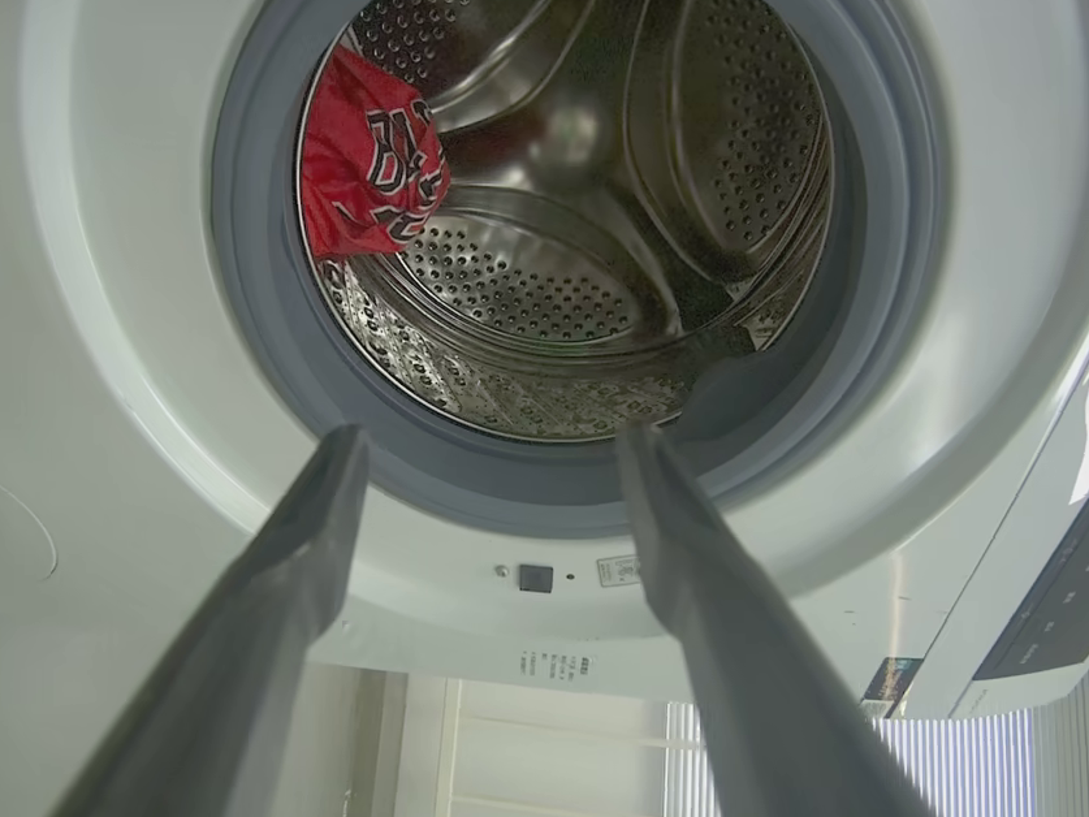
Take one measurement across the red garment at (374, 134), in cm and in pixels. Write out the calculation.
Real span ≈ 11.9 cm
Edges: (374, 65), (374, 253)
Span in the image = 253 - 65 = 188 px
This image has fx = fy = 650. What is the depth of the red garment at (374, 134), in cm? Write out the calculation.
Depth = focal length × real span / span in the image = 650 × 11.9 / 188 = 41.1 cm
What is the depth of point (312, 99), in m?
0.364
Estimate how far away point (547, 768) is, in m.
2.126
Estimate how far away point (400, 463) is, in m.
0.397
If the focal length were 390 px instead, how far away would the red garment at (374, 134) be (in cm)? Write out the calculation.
Depth = focal length × real span / span in the image = 390 × 11.9 / 188 = 24.7 cm
